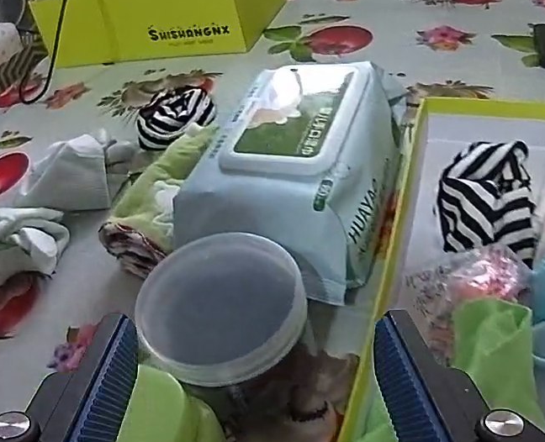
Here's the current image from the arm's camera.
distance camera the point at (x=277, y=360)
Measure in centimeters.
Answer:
18.8 cm.
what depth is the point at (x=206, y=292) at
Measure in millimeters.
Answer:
210 mm.
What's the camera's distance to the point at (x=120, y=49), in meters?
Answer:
0.543 m.
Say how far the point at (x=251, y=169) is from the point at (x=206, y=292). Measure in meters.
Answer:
0.077 m.
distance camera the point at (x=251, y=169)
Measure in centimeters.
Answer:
26.0 cm.
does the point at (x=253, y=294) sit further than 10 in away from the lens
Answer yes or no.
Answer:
No.
